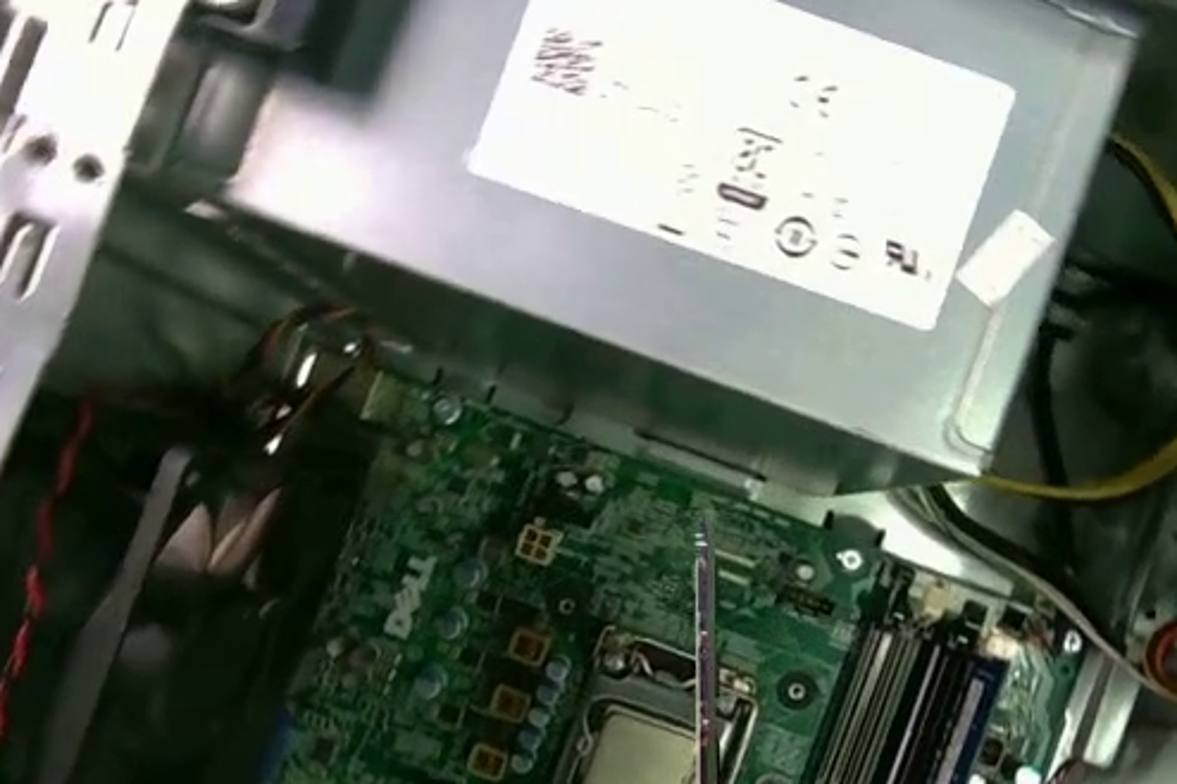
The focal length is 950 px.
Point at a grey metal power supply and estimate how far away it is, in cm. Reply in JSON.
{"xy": [682, 215], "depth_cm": 15.1}
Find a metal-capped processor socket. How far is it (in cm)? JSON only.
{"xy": [623, 768], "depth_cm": 28.3}
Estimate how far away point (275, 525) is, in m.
0.208
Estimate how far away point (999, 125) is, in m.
0.151
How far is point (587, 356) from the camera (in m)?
0.177
